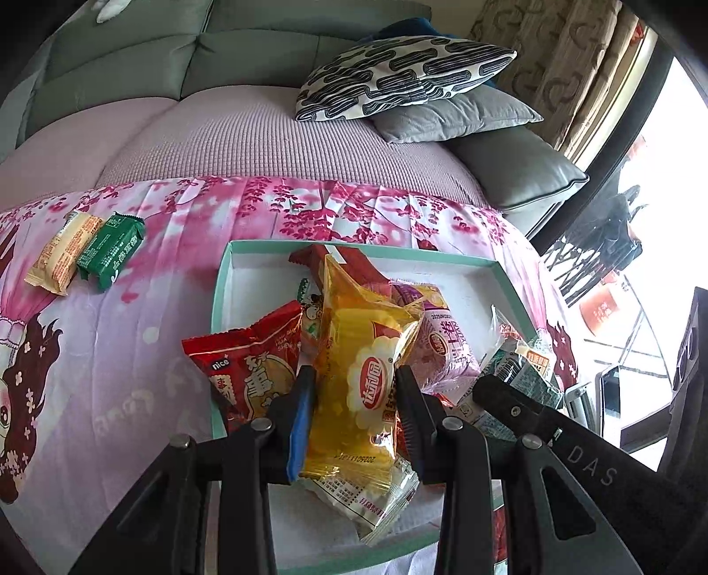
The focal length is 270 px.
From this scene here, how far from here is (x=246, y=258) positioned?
0.692 ft

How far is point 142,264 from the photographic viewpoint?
0.621ft

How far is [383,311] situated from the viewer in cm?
11.6

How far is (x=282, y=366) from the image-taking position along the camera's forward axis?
130 mm

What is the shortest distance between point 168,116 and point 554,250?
158.9 centimetres

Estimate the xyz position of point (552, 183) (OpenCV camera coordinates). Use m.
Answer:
(0.445, -0.271, 0.440)

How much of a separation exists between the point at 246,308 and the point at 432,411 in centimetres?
15.9

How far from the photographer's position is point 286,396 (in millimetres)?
91

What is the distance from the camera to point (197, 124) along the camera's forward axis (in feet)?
1.117

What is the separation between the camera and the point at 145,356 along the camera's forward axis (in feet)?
0.496

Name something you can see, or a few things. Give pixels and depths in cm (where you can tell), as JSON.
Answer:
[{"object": "cream packet", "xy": [60, 252]}, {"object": "teal-rimmed box", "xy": [354, 246], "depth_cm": 23.0}, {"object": "pink floral cloth", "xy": [133, 376], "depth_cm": 14.0}, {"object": "red peanut packet", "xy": [248, 367], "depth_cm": 12.8}, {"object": "yellow snack packet", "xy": [359, 398], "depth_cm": 10.0}, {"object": "green packet", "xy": [111, 250]}]

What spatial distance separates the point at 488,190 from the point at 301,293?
1.605ft

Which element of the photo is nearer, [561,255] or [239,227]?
[239,227]

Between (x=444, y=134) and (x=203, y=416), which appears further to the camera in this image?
(x=444, y=134)

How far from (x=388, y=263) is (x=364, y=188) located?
0.150 m

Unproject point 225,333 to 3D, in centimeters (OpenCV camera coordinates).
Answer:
(-6.6, 1.5, 13.0)

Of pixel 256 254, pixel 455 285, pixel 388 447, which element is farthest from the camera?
pixel 455 285

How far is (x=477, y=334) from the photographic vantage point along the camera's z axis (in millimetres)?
254
